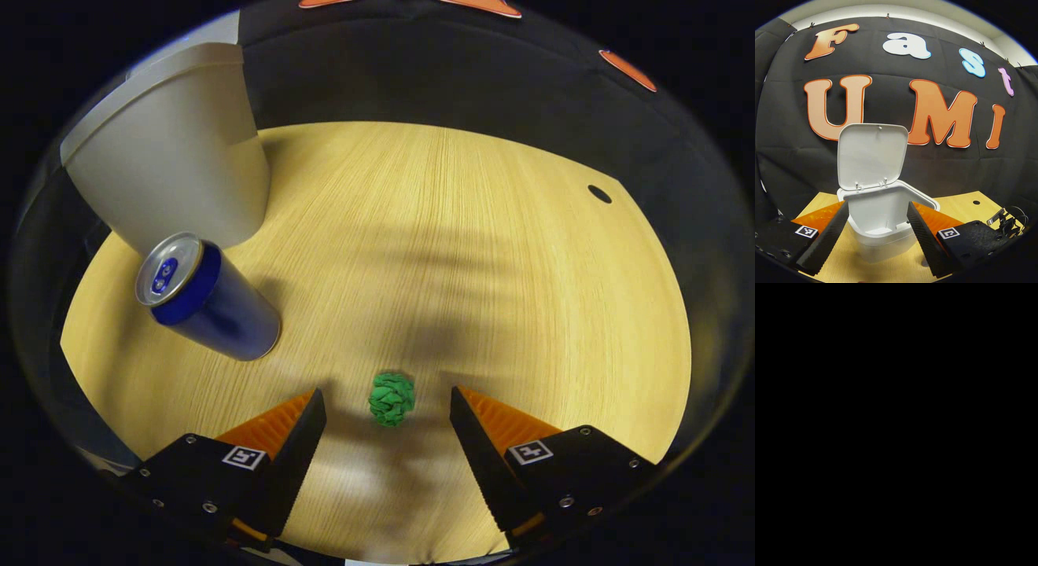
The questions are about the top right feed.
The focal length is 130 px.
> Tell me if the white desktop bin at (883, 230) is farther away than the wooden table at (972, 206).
no
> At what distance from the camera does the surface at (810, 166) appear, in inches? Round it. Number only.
21
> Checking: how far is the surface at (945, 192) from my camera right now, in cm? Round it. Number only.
73
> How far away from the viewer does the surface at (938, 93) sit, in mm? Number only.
532
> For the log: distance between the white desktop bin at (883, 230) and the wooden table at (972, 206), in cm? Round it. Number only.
58
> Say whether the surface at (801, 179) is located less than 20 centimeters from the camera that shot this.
no
